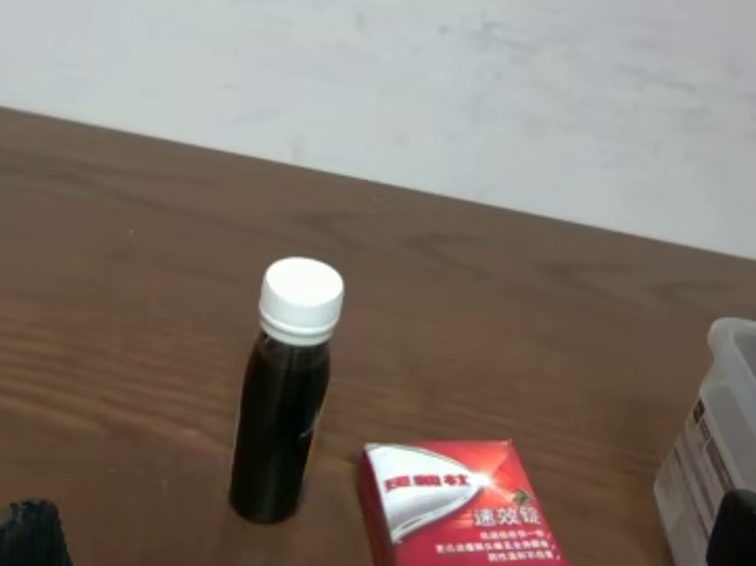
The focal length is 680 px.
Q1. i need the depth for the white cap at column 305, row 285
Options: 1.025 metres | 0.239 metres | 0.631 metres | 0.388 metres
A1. 0.239 metres

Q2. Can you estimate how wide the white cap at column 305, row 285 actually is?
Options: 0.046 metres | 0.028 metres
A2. 0.028 metres

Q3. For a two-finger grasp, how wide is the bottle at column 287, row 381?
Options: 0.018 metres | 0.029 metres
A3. 0.029 metres

